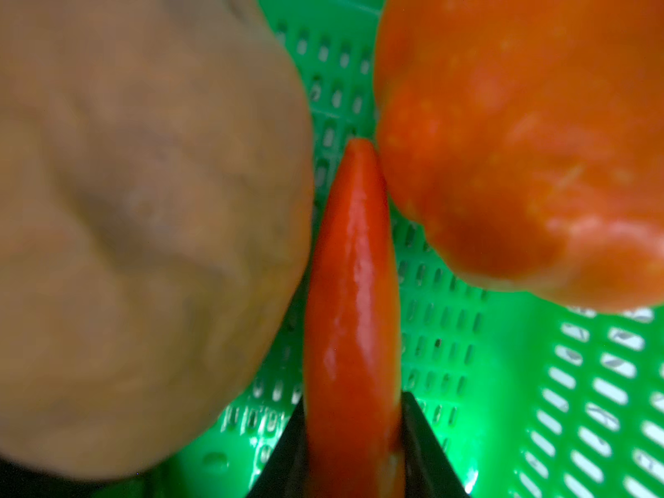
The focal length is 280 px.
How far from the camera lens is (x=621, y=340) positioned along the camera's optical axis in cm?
7.3

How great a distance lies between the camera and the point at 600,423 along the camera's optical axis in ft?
0.242

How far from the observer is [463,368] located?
0.101 meters

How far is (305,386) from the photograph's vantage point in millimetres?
75

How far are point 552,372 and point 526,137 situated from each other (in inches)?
3.40

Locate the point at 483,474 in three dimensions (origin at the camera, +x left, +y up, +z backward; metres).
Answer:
(-0.060, -0.083, -0.105)

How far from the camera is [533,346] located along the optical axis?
9.7 centimetres

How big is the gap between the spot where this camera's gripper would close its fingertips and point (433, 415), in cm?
3.4

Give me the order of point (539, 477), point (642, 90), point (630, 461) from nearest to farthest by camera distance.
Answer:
point (642, 90) → point (630, 461) → point (539, 477)

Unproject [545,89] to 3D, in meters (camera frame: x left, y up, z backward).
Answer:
(-0.035, 0.024, -0.042)

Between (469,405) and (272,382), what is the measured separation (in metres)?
0.074

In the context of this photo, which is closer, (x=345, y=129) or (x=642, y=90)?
(x=642, y=90)

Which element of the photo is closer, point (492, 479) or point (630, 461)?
point (630, 461)

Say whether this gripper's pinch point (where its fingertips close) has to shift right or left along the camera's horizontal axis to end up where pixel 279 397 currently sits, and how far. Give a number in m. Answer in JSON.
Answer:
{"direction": "left", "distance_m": 0.026}

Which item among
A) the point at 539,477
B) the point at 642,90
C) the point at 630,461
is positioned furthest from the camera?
the point at 539,477

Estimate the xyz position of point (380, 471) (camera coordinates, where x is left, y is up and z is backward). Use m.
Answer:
(-0.012, -0.052, -0.068)

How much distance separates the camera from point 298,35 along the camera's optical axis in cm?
8.6

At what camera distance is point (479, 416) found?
102 millimetres

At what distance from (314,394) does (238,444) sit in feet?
0.171

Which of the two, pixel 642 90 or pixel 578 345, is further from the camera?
pixel 578 345

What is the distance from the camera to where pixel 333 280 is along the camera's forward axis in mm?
70

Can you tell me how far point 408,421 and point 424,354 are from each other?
2.8 centimetres

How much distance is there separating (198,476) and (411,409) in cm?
8.0

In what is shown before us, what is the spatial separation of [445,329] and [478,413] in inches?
1.37

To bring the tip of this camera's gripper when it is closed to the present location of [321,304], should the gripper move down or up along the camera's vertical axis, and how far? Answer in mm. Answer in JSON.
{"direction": "up", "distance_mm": 38}

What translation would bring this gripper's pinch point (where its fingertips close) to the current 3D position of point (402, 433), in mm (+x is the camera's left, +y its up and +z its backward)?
(-13, 3, 17)

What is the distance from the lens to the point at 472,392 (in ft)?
0.333
